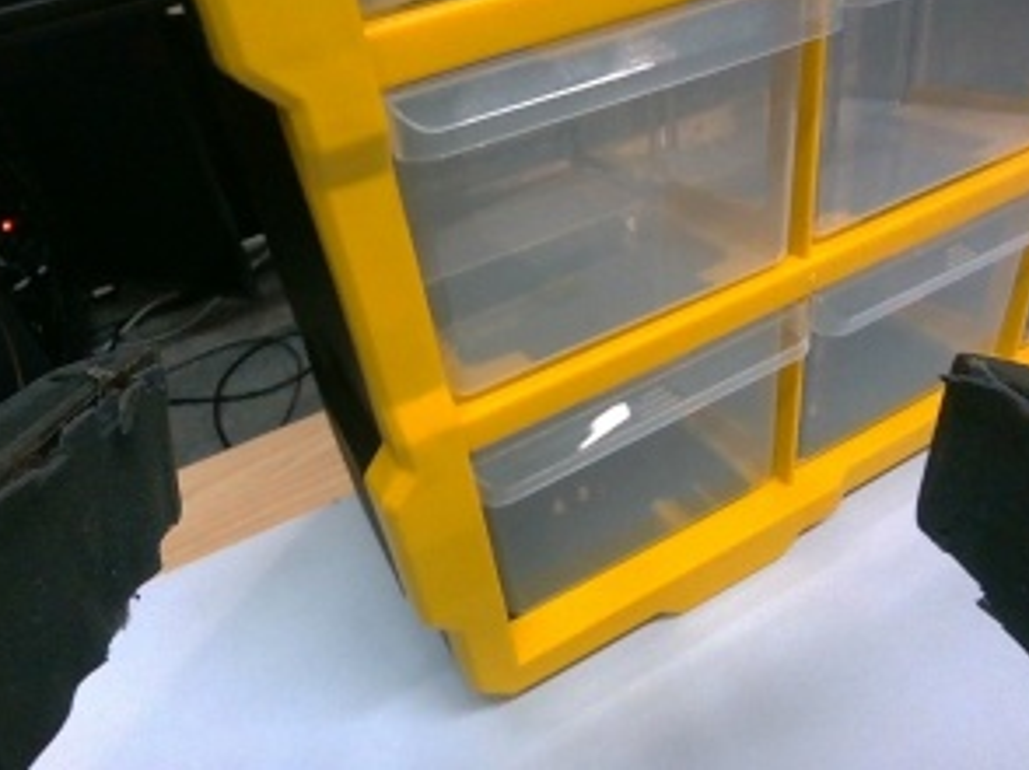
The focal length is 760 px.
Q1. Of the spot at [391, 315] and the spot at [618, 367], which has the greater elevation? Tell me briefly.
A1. Of the spot at [391, 315] and the spot at [618, 367], the spot at [391, 315] is higher.

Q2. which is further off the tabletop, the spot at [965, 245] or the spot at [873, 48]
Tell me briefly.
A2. Of the spot at [965, 245] and the spot at [873, 48], the spot at [873, 48] is higher.

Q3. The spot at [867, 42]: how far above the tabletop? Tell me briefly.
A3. The spot at [867, 42] is 17.7cm above the tabletop.

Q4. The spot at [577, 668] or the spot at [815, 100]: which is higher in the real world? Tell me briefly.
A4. Of the spot at [577, 668] and the spot at [815, 100], the spot at [815, 100] is higher.

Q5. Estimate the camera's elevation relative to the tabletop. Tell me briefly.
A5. The lens's height over the tabletop is 24.4cm.

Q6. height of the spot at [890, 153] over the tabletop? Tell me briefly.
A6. Relative to the tabletop, the height of the spot at [890, 153] is 14.0cm.

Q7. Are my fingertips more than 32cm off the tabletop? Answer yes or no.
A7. No.

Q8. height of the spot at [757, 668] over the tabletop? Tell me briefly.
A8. Relative to the tabletop, the height of the spot at [757, 668] is 0.0cm.

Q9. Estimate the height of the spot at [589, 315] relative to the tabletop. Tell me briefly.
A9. The spot at [589, 315] is 13.2cm above the tabletop.

